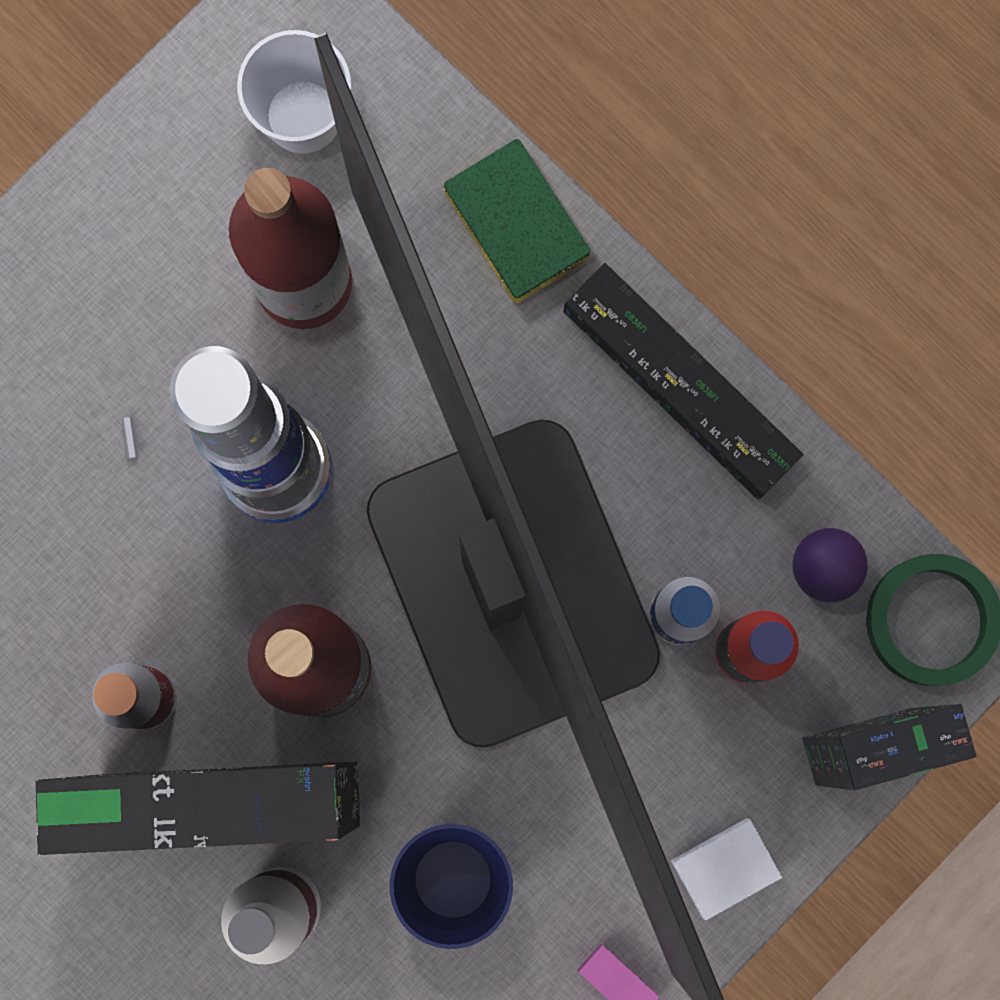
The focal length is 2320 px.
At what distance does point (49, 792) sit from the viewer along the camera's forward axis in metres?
1.513

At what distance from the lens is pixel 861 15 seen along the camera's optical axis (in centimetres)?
278.8

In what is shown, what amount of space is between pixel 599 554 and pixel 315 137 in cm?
38.2

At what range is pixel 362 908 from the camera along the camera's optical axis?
176.3 centimetres

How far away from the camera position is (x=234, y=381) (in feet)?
4.589

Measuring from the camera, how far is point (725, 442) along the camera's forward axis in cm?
176.3

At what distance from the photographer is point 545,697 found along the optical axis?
1770 mm

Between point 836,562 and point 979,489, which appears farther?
point 979,489

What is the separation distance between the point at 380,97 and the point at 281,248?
11.24 inches

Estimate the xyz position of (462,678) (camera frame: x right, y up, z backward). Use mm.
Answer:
(-29, -136, -1771)

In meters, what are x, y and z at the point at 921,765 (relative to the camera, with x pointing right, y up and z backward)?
(0.288, -0.182, -1.588)

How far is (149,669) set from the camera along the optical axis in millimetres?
1702

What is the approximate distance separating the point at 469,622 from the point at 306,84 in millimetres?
442

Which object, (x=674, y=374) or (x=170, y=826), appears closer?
(x=170, y=826)

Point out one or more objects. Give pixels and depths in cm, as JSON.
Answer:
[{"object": "bottle", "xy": [684, 611], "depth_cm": 167.6}, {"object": "box", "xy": [197, 808], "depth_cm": 151.2}]

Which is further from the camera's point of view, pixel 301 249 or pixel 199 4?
pixel 199 4

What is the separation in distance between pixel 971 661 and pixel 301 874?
532mm

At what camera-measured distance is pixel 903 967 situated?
2415 mm
